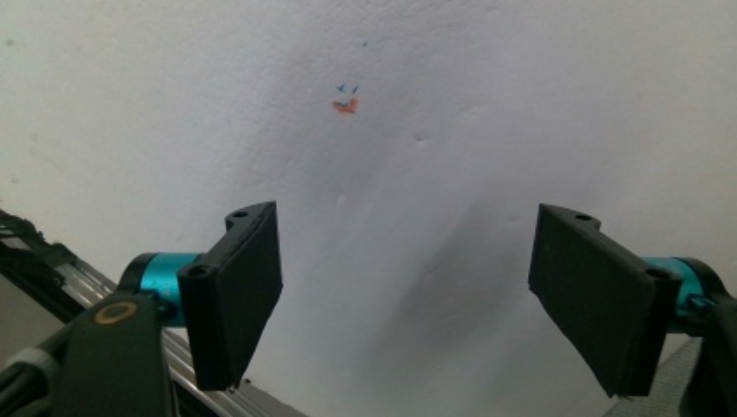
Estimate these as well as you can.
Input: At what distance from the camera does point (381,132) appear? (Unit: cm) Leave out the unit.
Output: 14.2
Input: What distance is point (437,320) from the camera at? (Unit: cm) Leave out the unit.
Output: 15.4
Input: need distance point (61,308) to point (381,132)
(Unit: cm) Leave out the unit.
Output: 19.5
